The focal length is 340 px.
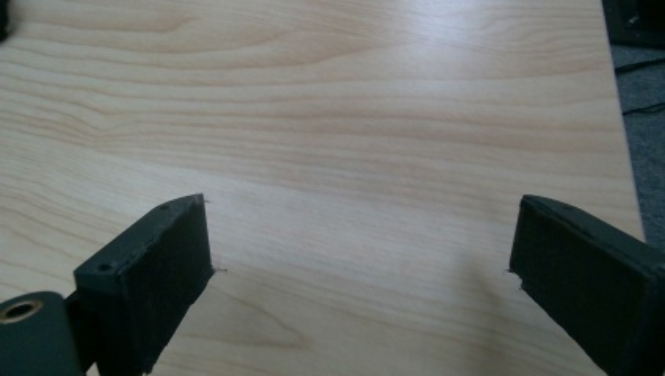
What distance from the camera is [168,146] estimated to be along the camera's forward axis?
14.0 cm

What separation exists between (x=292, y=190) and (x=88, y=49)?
13.4 centimetres

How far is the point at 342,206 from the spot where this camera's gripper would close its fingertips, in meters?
0.01

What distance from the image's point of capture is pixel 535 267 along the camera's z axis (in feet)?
0.27

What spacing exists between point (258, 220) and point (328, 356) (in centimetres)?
5.1

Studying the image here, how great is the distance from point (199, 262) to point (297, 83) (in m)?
0.10

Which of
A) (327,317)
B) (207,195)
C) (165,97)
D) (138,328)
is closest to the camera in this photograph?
(138,328)

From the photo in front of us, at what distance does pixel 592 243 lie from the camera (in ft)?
0.22

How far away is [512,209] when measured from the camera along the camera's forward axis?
0.399 ft

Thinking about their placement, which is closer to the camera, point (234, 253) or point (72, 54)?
point (234, 253)

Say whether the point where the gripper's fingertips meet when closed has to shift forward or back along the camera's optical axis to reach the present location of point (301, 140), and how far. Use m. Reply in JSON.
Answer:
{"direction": "forward", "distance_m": 0.026}

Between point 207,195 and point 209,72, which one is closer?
point 207,195

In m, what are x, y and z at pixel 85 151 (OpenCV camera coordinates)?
(-0.102, -0.015, 0.141)

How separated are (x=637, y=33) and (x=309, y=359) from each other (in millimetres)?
1491

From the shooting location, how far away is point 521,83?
0.482 ft

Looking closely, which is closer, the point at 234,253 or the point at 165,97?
the point at 234,253

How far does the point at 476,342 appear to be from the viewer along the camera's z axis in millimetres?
103

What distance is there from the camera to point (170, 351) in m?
0.10

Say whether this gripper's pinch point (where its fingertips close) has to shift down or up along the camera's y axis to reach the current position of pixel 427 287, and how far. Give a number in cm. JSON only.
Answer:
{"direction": "down", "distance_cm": 2.6}

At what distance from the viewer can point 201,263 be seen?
0.09 meters

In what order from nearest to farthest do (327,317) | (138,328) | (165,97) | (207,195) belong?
(138,328), (327,317), (207,195), (165,97)

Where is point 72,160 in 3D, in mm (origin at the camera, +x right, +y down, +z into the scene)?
(-106, -11, 139)

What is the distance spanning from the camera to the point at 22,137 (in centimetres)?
14.5

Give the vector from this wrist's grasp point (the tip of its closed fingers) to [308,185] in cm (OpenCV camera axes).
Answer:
(-1.8, -0.7, 1.6)

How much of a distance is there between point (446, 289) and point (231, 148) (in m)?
0.10

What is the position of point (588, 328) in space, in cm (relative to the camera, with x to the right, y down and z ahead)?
(5.2, 2.8, 6.8)

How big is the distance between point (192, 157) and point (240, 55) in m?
0.06
